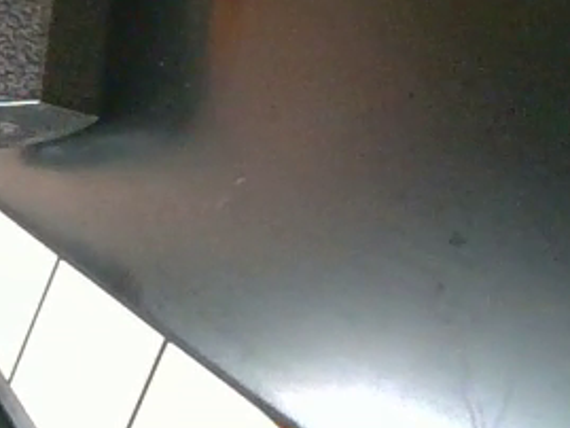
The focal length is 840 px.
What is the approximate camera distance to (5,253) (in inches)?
18.52

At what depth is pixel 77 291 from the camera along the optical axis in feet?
1.35

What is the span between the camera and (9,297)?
458mm

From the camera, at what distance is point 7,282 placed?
46.3 cm
